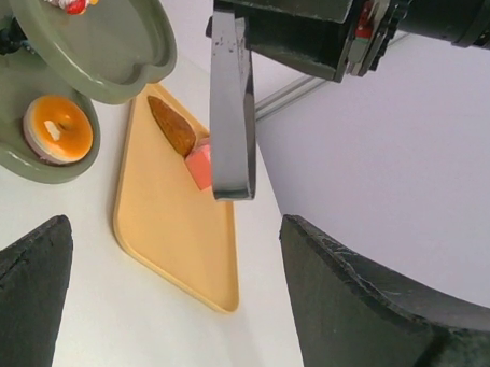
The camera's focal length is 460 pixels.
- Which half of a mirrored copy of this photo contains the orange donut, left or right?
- Right
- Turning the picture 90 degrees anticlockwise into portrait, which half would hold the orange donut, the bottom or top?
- Bottom
